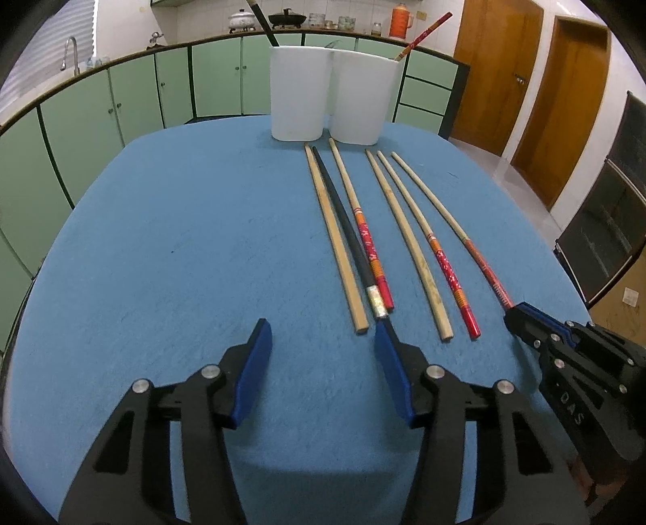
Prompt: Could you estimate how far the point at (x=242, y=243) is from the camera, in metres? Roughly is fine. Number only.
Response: 0.16

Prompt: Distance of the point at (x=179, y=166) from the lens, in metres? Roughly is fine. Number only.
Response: 0.23

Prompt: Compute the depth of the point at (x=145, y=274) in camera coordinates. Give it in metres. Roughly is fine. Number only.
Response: 0.14

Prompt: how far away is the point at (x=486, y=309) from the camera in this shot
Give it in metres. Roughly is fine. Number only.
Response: 0.15

